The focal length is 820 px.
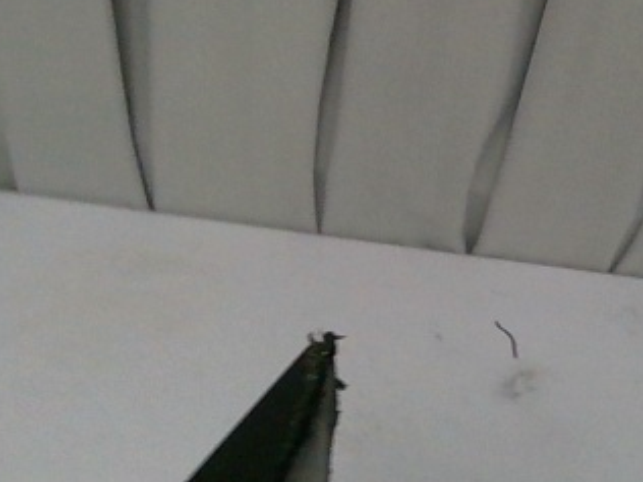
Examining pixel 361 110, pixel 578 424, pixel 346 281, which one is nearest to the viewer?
pixel 578 424

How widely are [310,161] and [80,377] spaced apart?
7.78 inches

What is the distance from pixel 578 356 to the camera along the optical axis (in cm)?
53.2

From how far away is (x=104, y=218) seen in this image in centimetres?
61.5

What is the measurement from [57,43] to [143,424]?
236 mm

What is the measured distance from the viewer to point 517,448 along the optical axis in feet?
1.536

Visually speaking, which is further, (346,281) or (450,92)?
(346,281)

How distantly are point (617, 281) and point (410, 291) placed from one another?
0.165 metres

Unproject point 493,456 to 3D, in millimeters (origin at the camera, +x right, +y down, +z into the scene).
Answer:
(98, 122, 462)

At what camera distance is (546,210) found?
562 mm

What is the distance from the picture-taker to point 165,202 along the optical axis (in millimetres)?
616

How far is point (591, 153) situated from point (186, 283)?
28.3 centimetres

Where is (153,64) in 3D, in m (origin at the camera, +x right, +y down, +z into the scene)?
(-0.106, -0.113, 0.526)

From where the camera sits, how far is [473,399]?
496 mm

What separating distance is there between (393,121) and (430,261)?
12.6 centimetres

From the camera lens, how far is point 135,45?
1.728ft

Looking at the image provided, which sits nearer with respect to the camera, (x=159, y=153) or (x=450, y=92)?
(x=450, y=92)

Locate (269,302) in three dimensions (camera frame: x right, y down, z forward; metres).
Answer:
(-0.033, 0.040, 0.553)

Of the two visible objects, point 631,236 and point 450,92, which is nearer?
point 450,92

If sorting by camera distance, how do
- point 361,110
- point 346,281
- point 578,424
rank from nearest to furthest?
point 578,424
point 361,110
point 346,281

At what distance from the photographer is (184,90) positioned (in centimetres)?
53.7

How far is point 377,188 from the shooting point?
22.57 inches

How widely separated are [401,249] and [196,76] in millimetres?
199
